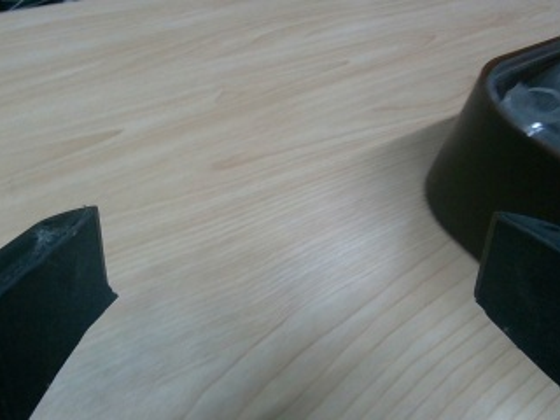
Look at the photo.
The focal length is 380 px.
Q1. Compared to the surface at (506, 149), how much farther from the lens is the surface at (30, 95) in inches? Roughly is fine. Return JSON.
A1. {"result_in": 3}

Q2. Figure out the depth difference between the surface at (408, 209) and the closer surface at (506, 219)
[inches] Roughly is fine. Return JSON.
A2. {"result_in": 5}

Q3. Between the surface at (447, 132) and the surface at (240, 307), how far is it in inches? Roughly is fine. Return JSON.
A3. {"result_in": 7}

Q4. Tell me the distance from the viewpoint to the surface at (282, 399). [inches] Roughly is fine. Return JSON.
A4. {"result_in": 5}

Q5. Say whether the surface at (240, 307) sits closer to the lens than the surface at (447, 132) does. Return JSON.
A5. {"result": true}

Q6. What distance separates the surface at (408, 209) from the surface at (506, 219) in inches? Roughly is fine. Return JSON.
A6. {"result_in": 5}

